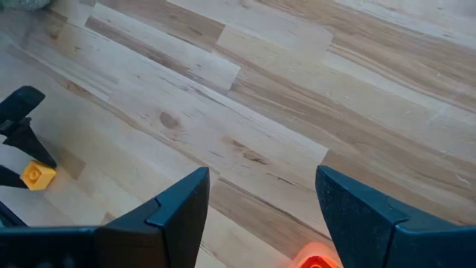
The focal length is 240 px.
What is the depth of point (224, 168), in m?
0.304
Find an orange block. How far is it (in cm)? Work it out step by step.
Pixel: (39, 174)
Edges: (29, 187), (44, 165)
Apparent span = sqrt((44 - 29)^2 + (187 - 165)^2) = 27 px
Physical span: about 3.8 cm
Distance from the camera = focal length * physical span / apparent span = 240 * 3.8 / 27 = 33.8 cm
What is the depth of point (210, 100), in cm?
31.9
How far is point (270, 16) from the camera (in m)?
0.311
